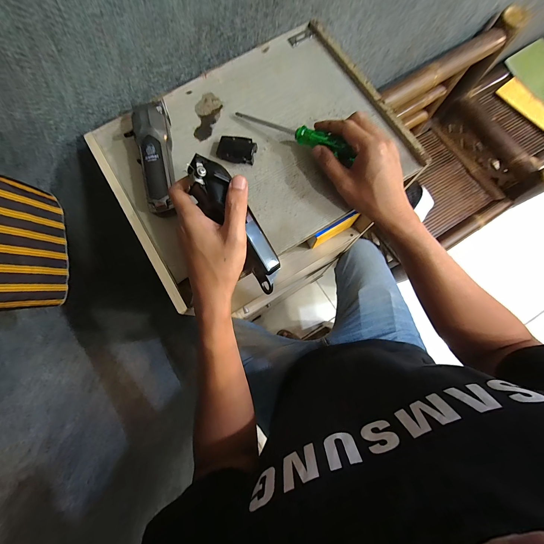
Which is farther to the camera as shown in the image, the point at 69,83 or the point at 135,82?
the point at 135,82

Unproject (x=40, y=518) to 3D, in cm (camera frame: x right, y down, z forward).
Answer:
(-25.5, 27.2, 28.9)

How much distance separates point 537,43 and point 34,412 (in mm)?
1951

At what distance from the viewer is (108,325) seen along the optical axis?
0.632m

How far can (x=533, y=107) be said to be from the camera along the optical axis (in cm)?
104.7

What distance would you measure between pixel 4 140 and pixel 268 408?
2.008 feet

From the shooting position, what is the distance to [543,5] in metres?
0.879

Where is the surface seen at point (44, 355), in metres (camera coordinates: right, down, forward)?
(-0.361, 0.132, 0.416)

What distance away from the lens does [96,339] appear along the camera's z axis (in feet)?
1.815

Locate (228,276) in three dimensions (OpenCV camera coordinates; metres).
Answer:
(-0.048, 0.005, 0.289)

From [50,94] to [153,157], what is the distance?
0.169m

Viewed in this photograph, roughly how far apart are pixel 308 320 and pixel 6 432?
1.030 metres

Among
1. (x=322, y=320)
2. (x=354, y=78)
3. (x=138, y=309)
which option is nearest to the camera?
(x=354, y=78)

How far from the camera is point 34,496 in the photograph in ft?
0.973

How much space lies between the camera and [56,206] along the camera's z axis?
30.0 cm

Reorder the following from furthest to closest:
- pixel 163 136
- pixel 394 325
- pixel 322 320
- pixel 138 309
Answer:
pixel 322 320 > pixel 138 309 > pixel 394 325 > pixel 163 136

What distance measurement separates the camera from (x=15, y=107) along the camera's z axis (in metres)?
0.340

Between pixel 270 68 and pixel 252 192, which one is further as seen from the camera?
pixel 270 68

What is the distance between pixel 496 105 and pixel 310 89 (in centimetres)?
114.6

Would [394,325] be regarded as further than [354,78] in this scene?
Yes

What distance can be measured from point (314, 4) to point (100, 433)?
31.34 inches

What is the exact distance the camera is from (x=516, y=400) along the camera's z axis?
223mm

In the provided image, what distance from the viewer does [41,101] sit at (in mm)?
349
